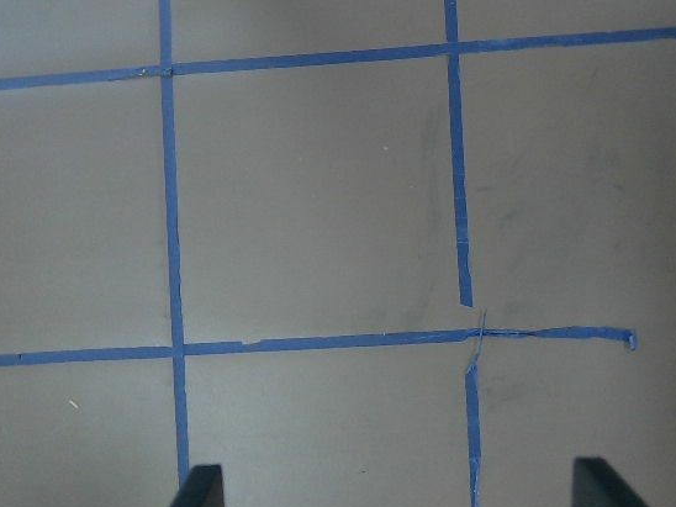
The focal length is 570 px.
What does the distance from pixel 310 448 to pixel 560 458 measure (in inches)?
8.18

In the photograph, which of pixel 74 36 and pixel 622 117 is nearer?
pixel 622 117

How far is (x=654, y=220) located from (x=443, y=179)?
0.176 m

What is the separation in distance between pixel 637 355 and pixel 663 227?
0.108 metres

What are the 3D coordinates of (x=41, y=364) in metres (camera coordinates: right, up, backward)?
(-0.256, -0.096, -0.497)

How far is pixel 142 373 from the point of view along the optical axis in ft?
1.610

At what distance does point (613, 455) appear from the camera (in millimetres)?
461

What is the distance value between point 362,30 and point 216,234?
0.212m

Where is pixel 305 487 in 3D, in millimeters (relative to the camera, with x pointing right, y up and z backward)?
(-28, -198, -478)

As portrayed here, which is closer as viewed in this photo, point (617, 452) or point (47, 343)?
point (617, 452)

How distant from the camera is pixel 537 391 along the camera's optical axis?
468mm

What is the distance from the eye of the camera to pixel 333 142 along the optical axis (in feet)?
1.595

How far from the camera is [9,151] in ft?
1.657

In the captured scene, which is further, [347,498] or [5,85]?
[5,85]

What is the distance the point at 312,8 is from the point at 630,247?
333 millimetres

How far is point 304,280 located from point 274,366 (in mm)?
77

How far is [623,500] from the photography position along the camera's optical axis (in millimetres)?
119

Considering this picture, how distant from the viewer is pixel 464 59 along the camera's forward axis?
0.481 metres

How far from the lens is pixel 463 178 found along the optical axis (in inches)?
18.81

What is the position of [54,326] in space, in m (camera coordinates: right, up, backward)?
(-0.244, -0.063, -0.497)

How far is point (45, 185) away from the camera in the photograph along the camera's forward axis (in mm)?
502
